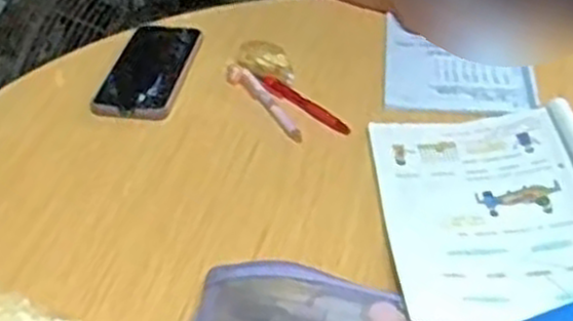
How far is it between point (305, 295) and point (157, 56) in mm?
404

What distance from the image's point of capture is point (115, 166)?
77.3 centimetres

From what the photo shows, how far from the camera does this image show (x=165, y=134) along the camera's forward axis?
805 mm

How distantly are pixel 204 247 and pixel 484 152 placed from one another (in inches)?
10.90

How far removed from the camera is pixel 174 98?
0.84 m

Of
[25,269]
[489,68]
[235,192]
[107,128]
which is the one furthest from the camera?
[489,68]

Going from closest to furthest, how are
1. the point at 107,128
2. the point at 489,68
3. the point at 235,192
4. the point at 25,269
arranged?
the point at 25,269, the point at 235,192, the point at 107,128, the point at 489,68

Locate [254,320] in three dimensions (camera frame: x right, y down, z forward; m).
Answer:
(-0.024, 0.117, 0.601)

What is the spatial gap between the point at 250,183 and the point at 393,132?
0.507 feet

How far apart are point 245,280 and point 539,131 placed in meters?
0.34

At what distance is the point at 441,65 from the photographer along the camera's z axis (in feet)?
2.96

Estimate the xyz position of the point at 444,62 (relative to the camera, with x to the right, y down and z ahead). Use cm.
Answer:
(17.8, -11.1, 90.7)

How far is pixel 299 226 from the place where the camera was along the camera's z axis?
0.70 meters

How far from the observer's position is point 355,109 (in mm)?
827

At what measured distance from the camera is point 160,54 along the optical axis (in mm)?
916

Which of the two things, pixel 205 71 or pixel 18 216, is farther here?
pixel 205 71

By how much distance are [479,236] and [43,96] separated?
475mm

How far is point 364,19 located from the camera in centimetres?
99.3

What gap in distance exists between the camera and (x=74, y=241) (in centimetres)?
69.1

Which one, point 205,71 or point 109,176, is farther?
point 205,71

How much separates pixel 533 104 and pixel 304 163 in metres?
0.26

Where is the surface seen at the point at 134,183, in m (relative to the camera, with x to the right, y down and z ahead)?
(-0.140, 0.021, 0.751)
